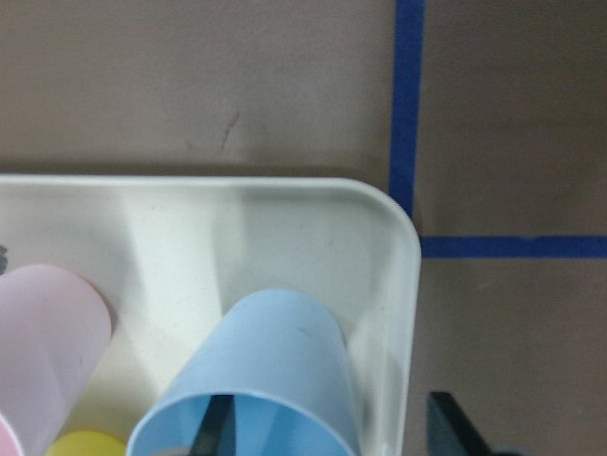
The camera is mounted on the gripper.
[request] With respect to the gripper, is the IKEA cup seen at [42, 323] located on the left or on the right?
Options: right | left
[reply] left
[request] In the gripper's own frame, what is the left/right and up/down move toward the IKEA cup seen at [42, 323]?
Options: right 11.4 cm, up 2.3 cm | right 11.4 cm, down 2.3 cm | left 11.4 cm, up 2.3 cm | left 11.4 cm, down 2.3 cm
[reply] left 11.4 cm, up 2.3 cm
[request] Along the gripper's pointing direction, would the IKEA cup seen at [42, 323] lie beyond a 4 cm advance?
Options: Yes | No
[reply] No
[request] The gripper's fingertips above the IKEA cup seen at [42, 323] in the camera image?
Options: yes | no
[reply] no
